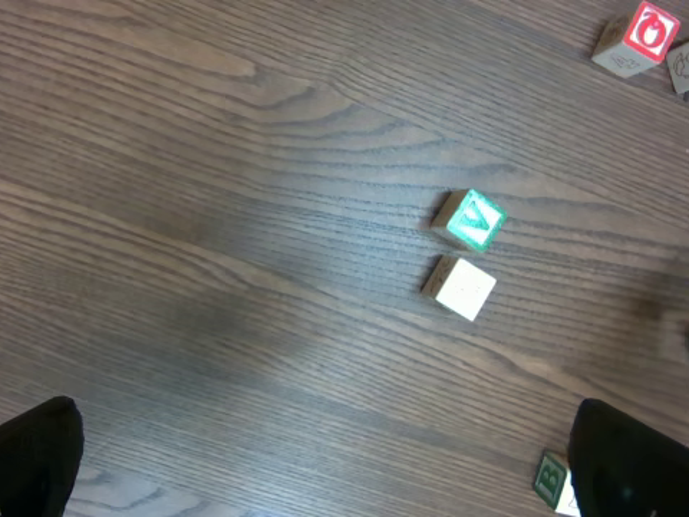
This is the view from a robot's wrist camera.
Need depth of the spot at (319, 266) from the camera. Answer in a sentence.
The spot at (319, 266) appears at a camera distance of 30.9 cm.
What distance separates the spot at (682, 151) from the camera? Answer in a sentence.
From where the picture was taken, the spot at (682, 151) is about 34.3 cm away.
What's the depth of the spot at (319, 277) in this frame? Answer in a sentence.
The z-distance from the camera to the spot at (319, 277) is 31.0 cm.
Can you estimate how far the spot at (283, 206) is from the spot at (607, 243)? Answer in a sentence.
The spot at (283, 206) lies at a distance from the spot at (607, 243) of about 23.0 cm.
